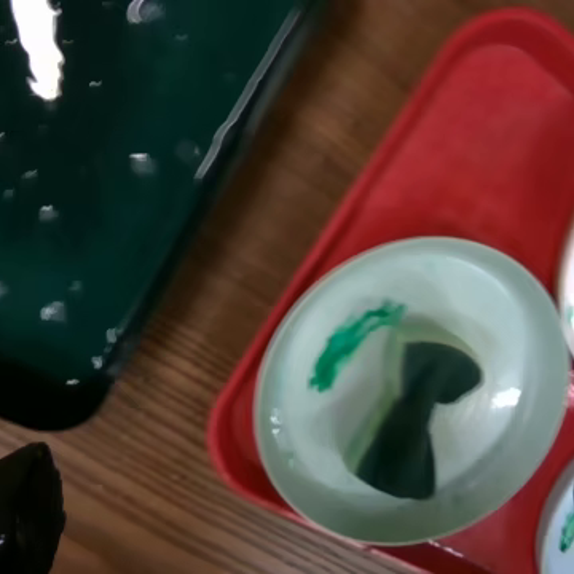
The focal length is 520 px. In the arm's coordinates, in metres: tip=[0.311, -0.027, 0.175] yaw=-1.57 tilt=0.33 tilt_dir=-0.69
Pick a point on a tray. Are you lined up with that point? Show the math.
Tray: at (515, 125)
Where the gripper would land: (241, 282)
Gap right in the picture: about 0.150 m
Gap up in the picture: about 0.085 m
Picture right, in the arm's axes = (cos(yaw), sin(yaw)) = (cos(-1.57), sin(-1.57)) = (0.001, -1.000)
Picture up, in the arm's axes = (-sin(yaw), cos(yaw)) = (1.000, 0.001)
Move = gap right * picture right + gap up * picture up = 0.150 * (0.001, -1.000) + 0.085 * (1.000, 0.001) = (0.085, -0.150) m
New position = tip + move = (0.311, -0.027) + (0.085, -0.150) = (0.396, -0.177) m
Distance to move = sqrt(0.085^2 + (-0.150)^2) = 0.172 m
Lined up (within 0.02 m)? 0.172 >= 0.02, so no
